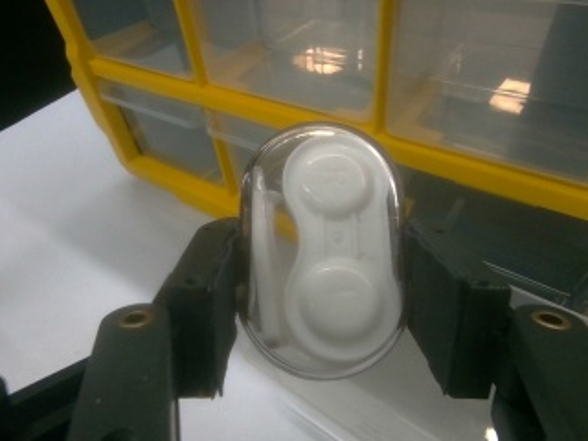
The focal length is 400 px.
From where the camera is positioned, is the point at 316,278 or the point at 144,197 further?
the point at 144,197

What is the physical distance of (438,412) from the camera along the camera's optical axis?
22.3 cm

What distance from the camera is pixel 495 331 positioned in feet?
0.225

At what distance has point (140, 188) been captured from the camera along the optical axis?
1.238 ft

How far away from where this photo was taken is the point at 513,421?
2.56 inches

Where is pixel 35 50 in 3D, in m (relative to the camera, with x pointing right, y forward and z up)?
(-0.323, 0.488, 0.213)

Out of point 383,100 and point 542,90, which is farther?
point 383,100

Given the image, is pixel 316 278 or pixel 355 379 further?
pixel 355 379

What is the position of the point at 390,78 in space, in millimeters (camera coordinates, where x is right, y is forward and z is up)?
(43, 180, 64)

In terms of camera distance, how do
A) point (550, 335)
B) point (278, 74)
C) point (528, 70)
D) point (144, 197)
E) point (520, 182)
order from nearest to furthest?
point (550, 335), point (528, 70), point (520, 182), point (278, 74), point (144, 197)

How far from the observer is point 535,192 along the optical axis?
17.0 centimetres

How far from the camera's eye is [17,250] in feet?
1.100

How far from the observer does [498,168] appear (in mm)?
177

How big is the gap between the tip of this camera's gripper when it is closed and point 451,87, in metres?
0.103

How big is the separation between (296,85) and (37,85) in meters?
0.449

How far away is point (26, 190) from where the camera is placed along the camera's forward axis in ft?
1.288

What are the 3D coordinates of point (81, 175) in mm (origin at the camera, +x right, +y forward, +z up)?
(-217, 401, 46)

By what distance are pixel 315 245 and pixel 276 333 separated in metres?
0.019

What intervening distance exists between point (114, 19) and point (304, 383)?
277 millimetres

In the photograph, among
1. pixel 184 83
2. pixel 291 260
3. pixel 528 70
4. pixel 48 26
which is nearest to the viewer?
pixel 291 260

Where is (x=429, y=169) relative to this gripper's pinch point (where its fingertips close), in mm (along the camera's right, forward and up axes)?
(59, 82, 31)

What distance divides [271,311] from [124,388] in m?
0.036

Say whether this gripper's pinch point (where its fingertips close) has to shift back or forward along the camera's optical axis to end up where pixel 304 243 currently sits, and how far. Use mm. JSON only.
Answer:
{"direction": "back", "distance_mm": 30}

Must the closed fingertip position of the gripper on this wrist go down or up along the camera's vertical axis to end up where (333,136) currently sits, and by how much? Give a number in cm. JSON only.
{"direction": "up", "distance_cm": 2.5}

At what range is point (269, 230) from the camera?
83 mm

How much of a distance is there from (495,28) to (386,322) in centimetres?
12.5
